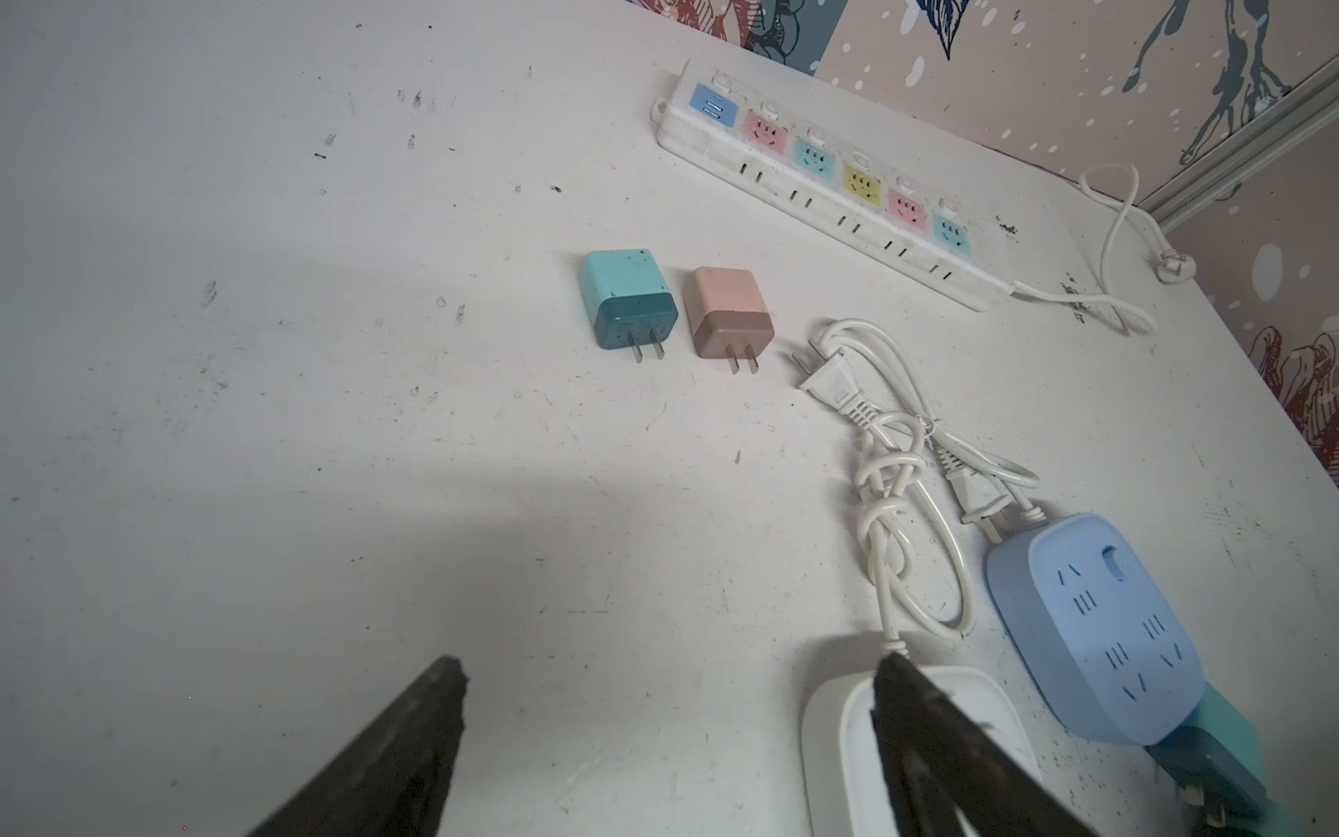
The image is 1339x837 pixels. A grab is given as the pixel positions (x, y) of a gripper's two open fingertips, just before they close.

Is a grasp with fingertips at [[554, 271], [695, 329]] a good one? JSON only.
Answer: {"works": false, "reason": "blocked"}

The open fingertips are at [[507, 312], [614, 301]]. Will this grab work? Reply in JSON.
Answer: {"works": false, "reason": "finger_hits_object"}

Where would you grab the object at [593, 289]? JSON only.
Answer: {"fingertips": [[563, 348], [668, 271]]}

